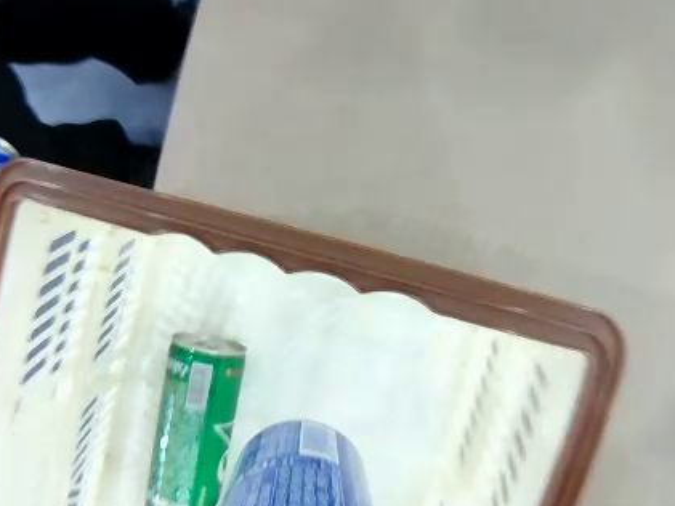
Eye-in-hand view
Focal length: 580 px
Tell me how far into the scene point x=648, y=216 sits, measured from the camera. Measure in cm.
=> around 39.4 cm
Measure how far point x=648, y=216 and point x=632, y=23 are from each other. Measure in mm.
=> around 142 mm
